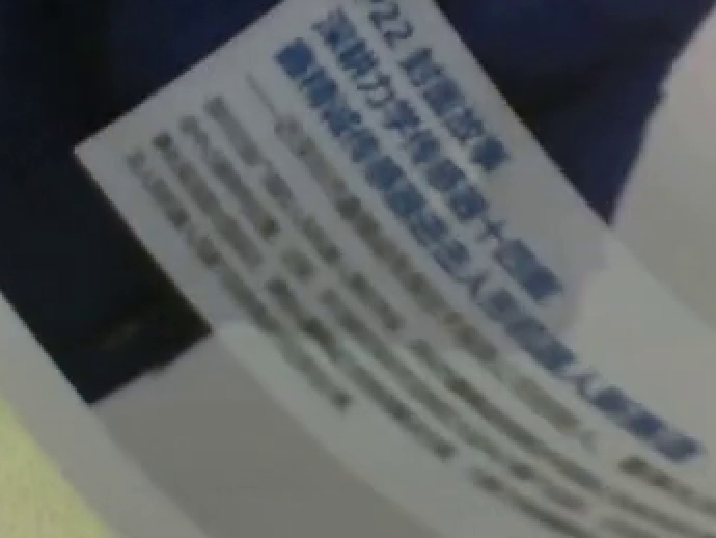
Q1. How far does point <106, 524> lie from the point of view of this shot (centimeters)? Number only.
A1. 18.6

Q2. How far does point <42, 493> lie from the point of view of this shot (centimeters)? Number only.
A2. 18.6

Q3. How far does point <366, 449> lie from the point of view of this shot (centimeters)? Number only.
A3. 18.3

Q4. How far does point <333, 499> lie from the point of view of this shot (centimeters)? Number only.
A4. 18.4

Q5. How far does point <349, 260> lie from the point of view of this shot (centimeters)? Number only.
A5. 18.3

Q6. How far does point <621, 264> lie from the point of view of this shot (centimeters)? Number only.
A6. 18.4

